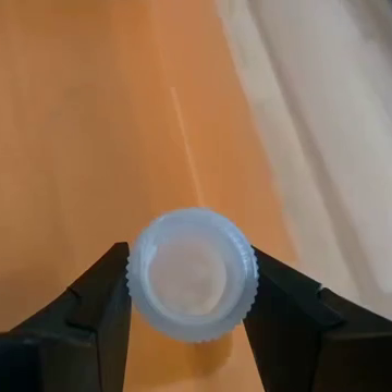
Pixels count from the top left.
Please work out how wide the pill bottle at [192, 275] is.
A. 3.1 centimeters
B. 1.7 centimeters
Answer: A.
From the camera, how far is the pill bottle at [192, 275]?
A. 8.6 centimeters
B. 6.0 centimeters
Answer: A.
